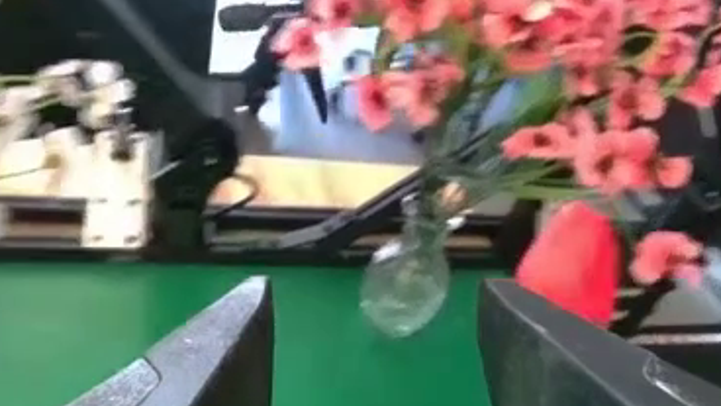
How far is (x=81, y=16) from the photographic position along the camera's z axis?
459 mm

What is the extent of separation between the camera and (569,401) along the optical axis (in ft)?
0.252

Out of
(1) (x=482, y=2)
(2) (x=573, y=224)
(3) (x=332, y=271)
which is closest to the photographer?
(2) (x=573, y=224)

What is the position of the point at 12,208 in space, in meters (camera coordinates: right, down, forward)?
(-0.328, 0.006, 0.575)

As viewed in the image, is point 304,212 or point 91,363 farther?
point 304,212

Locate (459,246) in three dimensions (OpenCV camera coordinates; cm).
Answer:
(10.9, 4.8, 72.0)

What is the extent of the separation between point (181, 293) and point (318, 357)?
138 mm

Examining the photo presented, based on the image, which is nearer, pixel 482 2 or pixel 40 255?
pixel 482 2

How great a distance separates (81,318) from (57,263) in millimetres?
68

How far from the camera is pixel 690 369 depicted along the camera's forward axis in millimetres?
1913

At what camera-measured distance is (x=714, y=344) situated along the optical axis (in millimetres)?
2032

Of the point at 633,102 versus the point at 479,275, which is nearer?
the point at 633,102

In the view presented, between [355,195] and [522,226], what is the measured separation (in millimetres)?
192

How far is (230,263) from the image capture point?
61.5 cm

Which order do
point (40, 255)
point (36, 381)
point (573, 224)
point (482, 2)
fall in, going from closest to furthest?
point (573, 224) < point (482, 2) < point (36, 381) < point (40, 255)

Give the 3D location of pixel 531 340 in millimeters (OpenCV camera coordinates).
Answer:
(22, 18, 85)

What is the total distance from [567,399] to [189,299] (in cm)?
52.5

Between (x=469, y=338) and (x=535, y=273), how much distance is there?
0.412m

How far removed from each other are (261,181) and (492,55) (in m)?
0.433

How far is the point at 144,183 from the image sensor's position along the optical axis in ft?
2.103

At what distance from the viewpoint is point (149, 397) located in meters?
0.064

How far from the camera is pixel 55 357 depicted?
483mm

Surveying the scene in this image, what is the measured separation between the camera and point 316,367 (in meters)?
0.548
